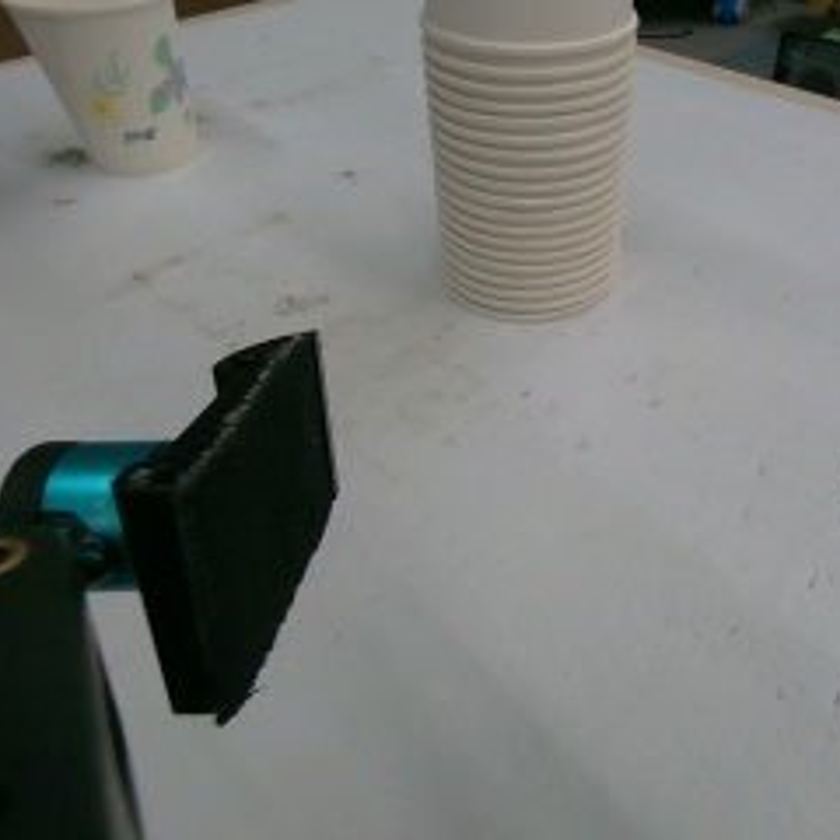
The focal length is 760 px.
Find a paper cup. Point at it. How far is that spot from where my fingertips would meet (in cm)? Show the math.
Where the fingertips would meet: at (598, 463), depth: about 11.2 cm
Paper cup: at (103, 43), depth: about 34.4 cm
Forward = object depth - fingertip depth = 34.4 - 11.2 = 23.2 cm
Right of the fingertips: about -20.7 cm
Down from the fingertips: about -17.7 cm
Total distance = sqrt(forward^2 + right^2 + down^2) = sqrt(23.2^2 + (-20.7)^2 + (-17.7)^2) = 35.8 cm
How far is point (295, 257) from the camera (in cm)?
32.9
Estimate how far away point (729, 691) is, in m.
0.18
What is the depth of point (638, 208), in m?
0.36
